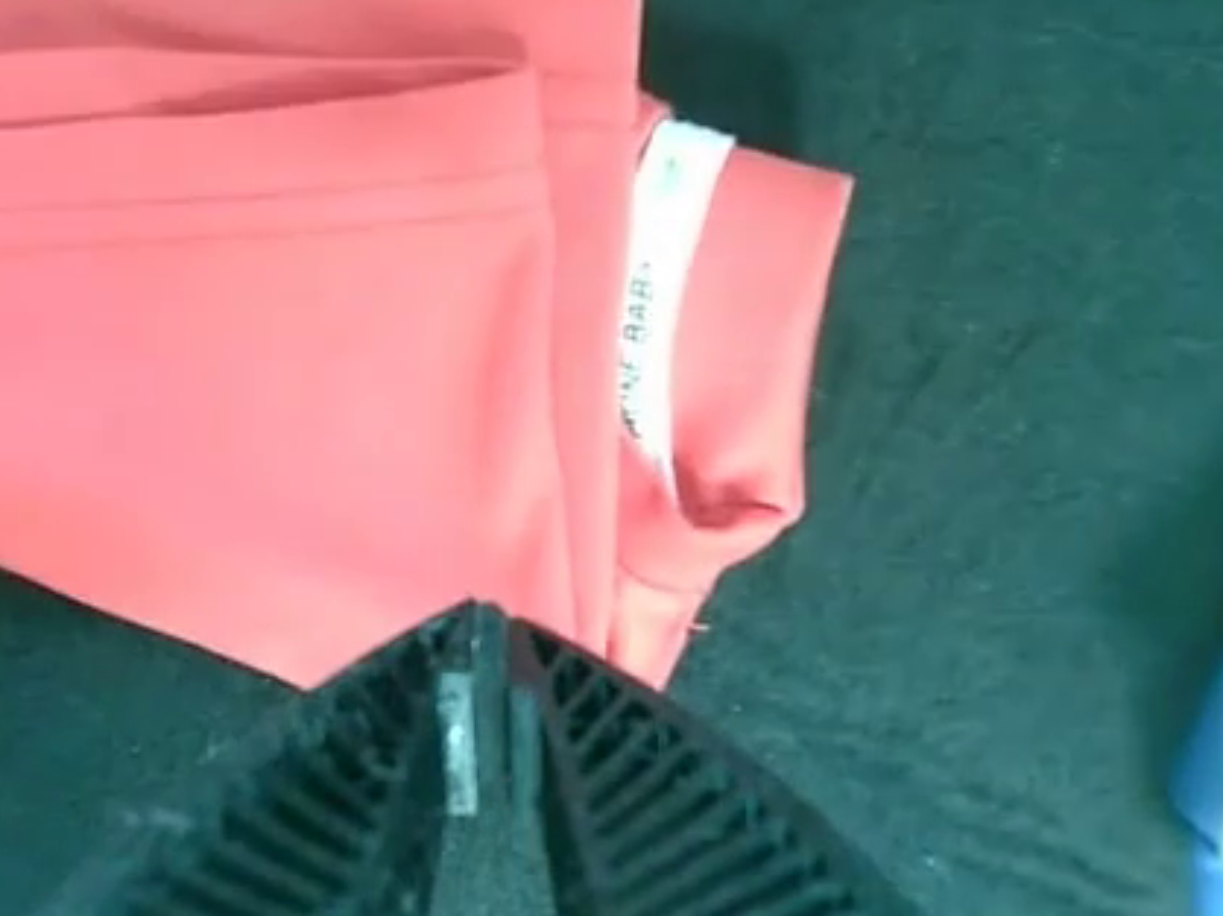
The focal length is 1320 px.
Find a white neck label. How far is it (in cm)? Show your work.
Location: (653, 297)
Endpoints: (637, 445), (690, 125)
Apparent size = √((690 - 637)² + (445 - 125)²) = 324 px
Physical size ≈ 4.4 cm
Depth = focal length · physical size / apparent size = 1320 · 4.4 / 324 = 17.9 cm
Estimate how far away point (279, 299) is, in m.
0.172
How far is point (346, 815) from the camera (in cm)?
10.1
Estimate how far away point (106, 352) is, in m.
0.173
